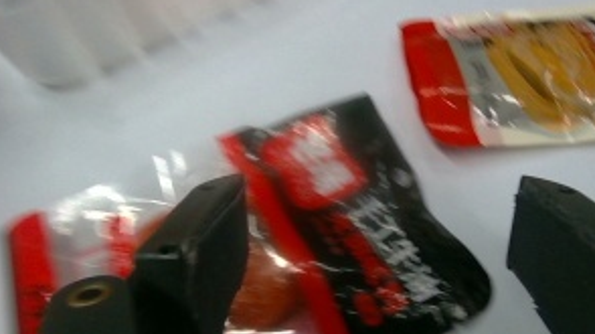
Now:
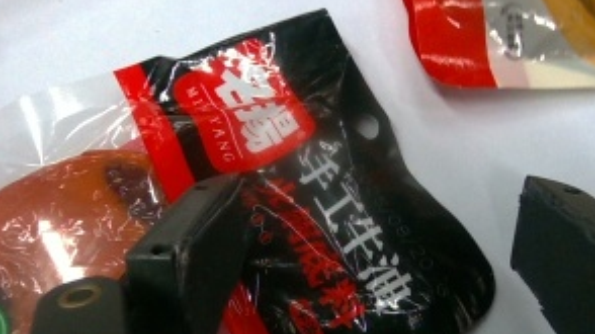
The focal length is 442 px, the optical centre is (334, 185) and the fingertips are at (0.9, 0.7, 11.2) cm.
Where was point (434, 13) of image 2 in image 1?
[434, 96]
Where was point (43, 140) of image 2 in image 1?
[173, 187]
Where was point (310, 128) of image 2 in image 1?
[361, 178]
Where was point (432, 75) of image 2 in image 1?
[436, 138]
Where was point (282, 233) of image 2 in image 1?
[347, 249]
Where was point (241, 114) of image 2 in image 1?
[311, 168]
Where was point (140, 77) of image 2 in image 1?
[235, 141]
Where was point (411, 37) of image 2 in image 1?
[420, 113]
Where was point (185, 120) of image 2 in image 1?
[271, 172]
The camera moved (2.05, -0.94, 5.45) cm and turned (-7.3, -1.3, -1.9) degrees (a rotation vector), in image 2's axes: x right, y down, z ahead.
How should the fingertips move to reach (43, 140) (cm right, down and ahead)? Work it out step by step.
In image 1: (173, 187)
Lens distortion: small
Corrected for the turn = (173, 187) rotated by (7.3, 1.3, 1.9) degrees = (184, 125)
Parallax in x = 184 - 43 = 141 px
Pixels from centre = 184 - 334 = -150 px
Depth = (focal length * move right - pixels from centre * move ahead) / parallax = (442 * 2.05 - (-150) * 5.45) / 141 = (906.1 - (-817.5)) / 141 = 1723.6 / 141 = 12.2 cm
Right of the camera = (x - centre x) * depth / focal length = (43 - 334) * 12.2 / 442 = -8.0 cm
Down from the camera = (y - centre y) * depth / focal length = (140 - 185) * 12.2 / 442 = -1.2 cm
Offset = (right, down, depth) - fingertips = (-8.0, -1.2, 12.2) - (0.9, 0.7, 11.2) = (-8.9, -1.9, 1.0) cm
Would the fingertips close on that exact spot? no
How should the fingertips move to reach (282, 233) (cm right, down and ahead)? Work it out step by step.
In image 1: (347, 249)
Lens distortion: small
Corrected for the turn = (347, 249) rotated by (7.3, 1.3, 1.9) degrees = (356, 193)
Parallax in x = 356 - 282 = 74 px
Pixels from centre = 356 - 334 = 22 px
Depth = (focal length * move right - pixels from centre * move ahead) / parallax = (442 * 2.05 - 22 * 5.45) / 74 = (906.1 - 119.9) / 74 = 786.2 / 74 = 10.6 cm
Right of the camera = (x - centre x) * depth / focal length = (282 - 334) * 10.6 / 442 = -1.2 cm
Down from the camera = (y - centre y) * depth / focal length = (233 - 185) * 10.6 / 442 = 1.2 cm
Offset = (right, down, depth) - fingertips = (-1.2, 1.2, 10.6) - (0.9, 0.7, 11.2) = (-2.1, 0.5, -0.6) cm
Would the fingertips close on that exact spot? maybe
